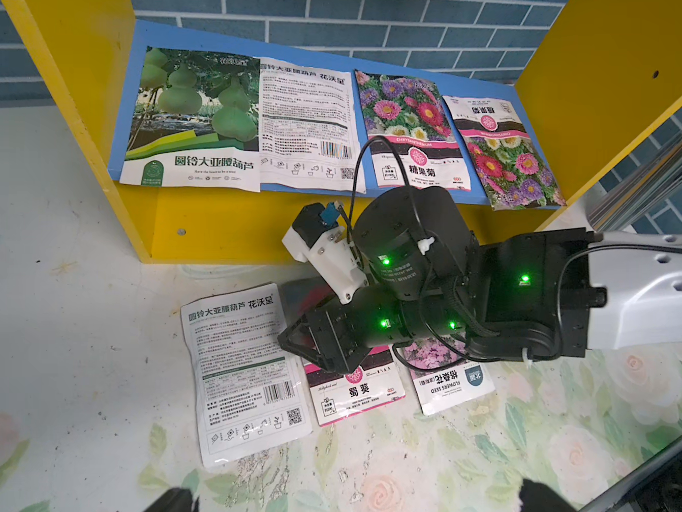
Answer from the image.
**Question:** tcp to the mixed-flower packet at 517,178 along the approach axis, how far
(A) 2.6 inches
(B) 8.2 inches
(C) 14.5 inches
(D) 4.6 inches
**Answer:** C

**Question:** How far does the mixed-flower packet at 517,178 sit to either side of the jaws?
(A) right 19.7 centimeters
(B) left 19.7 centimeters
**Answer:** A

